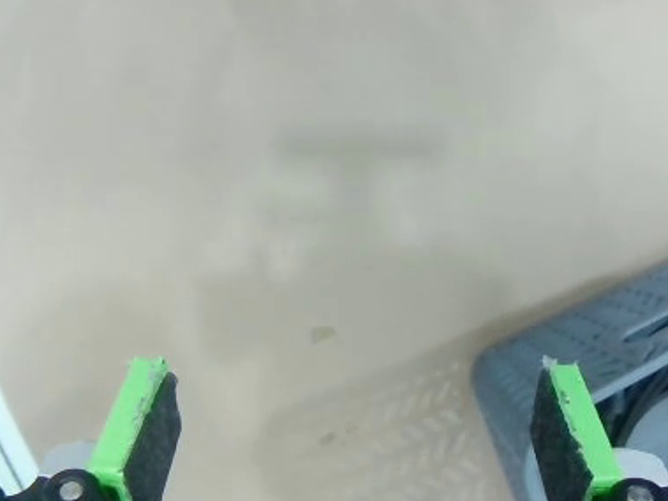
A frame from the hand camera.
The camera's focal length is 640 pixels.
[request] What distance separates the surface at (302,251) from the camera?
A: 33.4 centimetres
B: 21.6 centimetres
[reply] A: 33.4 centimetres
[request] Has the surface at (601,357) got more than 50 centimetres of space between it and the camera?
A: Yes
B: No
[reply] B: No
[request] If I drew a straight line from the surface at (559,83) to the surface at (163,171), how long would it be?
A: 21.9 centimetres
B: 72.9 centimetres
C: 40.0 centimetres
D: 132.8 centimetres
[reply] A: 21.9 centimetres
[request] please estimate depth for the surface at (129,254)
A: 64.2 centimetres
B: 17.1 centimetres
C: 33.2 centimetres
[reply] C: 33.2 centimetres
[request] What is the depth value of the surface at (32,62)?
A: 32.0 centimetres
B: 20.5 centimetres
[reply] A: 32.0 centimetres
